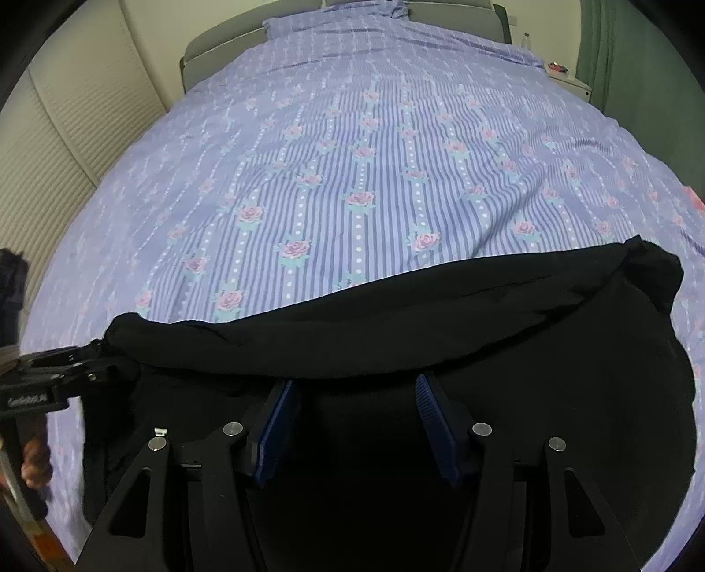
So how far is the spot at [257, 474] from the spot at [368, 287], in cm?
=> Looks like 11.1 centimetres.
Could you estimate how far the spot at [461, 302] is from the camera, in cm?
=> 13.4 centimetres from the camera.
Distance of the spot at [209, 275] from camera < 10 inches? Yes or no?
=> yes
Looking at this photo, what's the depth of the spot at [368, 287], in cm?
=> Roughly 15.1 centimetres from the viewpoint.
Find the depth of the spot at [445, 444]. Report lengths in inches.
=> I'd say 3.0 inches.
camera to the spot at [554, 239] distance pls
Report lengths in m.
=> It's 0.170 metres away.
